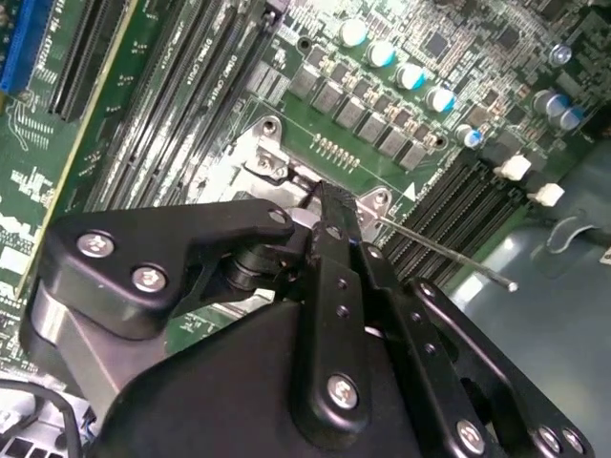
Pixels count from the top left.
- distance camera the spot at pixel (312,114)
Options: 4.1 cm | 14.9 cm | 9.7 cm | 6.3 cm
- 14.9 cm
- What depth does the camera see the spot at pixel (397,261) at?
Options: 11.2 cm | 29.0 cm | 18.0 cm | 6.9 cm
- 18.0 cm
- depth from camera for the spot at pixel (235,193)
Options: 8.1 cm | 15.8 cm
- 15.8 cm
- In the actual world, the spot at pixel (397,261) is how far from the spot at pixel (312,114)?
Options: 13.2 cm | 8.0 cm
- 8.0 cm
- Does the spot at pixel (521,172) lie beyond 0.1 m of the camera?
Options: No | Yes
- Yes
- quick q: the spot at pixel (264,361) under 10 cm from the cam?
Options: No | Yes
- Yes
